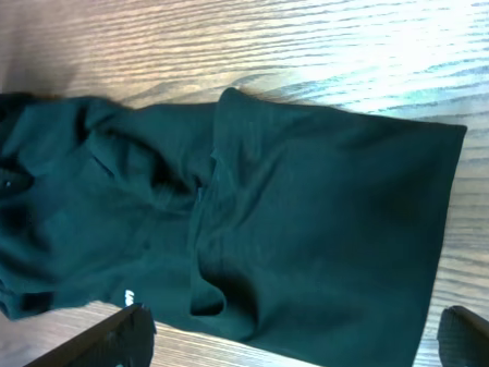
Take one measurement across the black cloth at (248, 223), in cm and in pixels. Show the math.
Real size ≈ 32.2 cm
Edges: (32, 183), (438, 260)
Size in pixels = √((438 - 32)² + (260 - 183)²) = 413 px
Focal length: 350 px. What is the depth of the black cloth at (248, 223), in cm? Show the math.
Distance from the camera = focal length × real size / size in pixels = 350 × 32.2 / 413 = 27.3 cm
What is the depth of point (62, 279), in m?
0.299
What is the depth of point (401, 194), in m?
0.235
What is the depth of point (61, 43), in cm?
30.1
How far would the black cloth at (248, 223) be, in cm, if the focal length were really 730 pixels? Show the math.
Distance from the camera = focal length × real size / size in pixels = 730 × 32.2 / 413 = 56.9 cm
